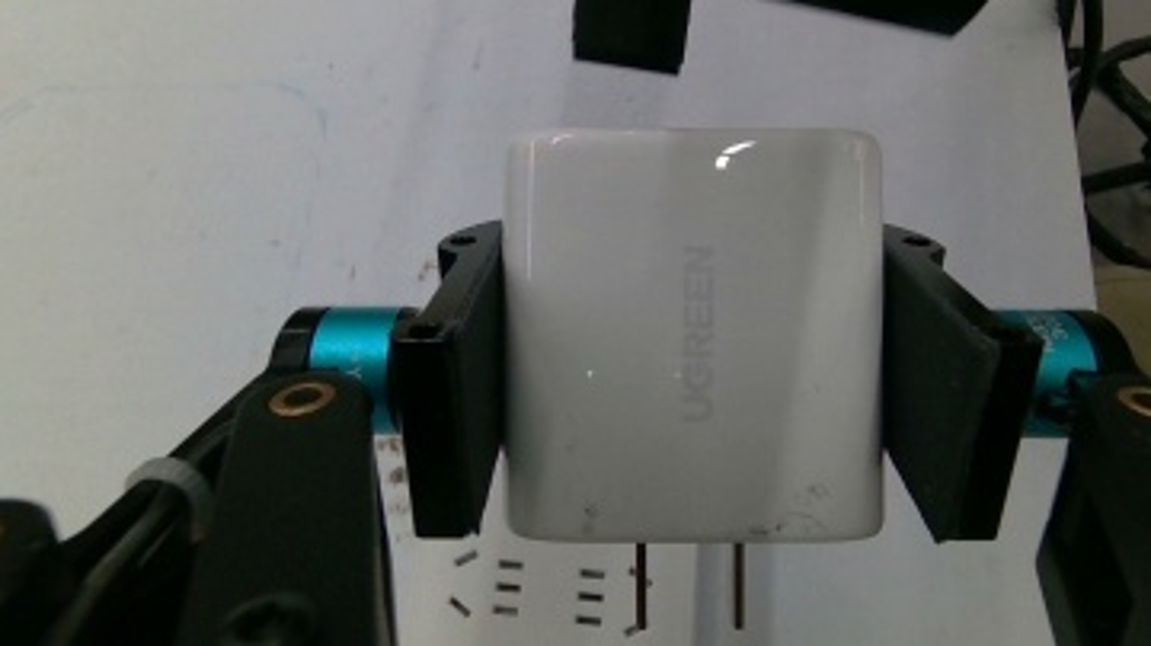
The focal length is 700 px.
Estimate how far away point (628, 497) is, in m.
0.088
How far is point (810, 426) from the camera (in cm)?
8.7
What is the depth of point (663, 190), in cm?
8.9
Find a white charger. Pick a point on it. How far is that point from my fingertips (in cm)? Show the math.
Where the fingertips would meet: pixel (682, 277), depth ≈ 11.2 cm
White charger: pixel (692, 247), depth ≈ 8.9 cm
Forward = object depth − fingertip depth = 8.9 − 11.2 = -2.3 cm
Right of the fingertips ≈ -0.1 cm
Down from the fingertips ≈ -0.4 cm
Distance = √(forward² + right² + down²) = √((-2.3)² + (-0.1)² + (-0.4)²) = 2.3 cm
